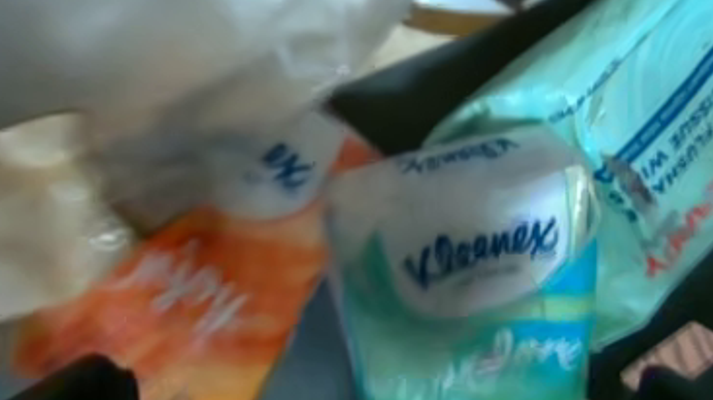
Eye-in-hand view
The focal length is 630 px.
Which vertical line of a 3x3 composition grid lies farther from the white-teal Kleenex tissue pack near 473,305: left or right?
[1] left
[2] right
1

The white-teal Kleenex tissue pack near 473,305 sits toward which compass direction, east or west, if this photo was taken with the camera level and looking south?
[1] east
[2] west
2

